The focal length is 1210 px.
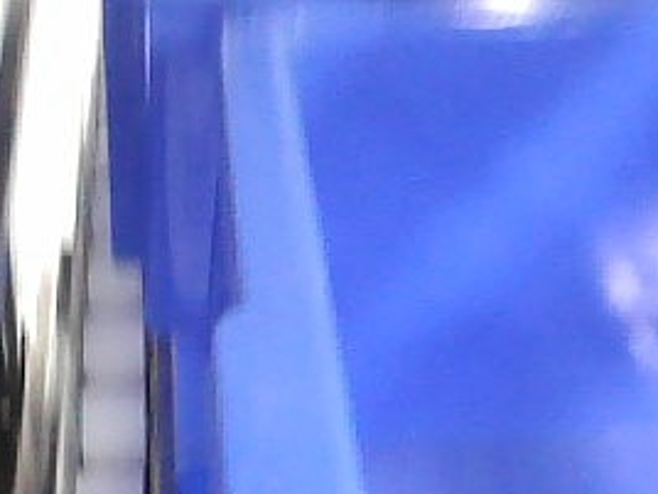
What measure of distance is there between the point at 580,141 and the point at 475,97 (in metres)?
0.04

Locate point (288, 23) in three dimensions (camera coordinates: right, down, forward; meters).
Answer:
(-0.011, -0.058, 0.318)

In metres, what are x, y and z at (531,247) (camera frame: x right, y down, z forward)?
(0.062, 0.000, 0.376)

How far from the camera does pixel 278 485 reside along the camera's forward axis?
0.20 metres

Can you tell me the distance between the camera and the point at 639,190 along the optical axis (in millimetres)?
368

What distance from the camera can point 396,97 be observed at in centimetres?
33.4

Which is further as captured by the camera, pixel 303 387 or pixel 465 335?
pixel 465 335

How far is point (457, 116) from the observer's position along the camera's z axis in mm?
340

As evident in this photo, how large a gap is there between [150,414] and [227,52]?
7.21 inches

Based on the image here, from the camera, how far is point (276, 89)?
290mm

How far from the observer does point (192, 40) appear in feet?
1.09

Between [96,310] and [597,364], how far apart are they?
0.20 meters

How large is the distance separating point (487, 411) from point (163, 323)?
119 mm

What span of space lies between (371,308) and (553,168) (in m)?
0.07

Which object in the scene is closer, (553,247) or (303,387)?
(303,387)

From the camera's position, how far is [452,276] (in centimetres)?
37.9

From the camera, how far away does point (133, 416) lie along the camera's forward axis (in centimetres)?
45.3

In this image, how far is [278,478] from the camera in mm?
199

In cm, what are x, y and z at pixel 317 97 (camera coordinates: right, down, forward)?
(-0.3, -4.0, 33.0)

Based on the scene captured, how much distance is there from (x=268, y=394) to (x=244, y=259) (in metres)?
0.04
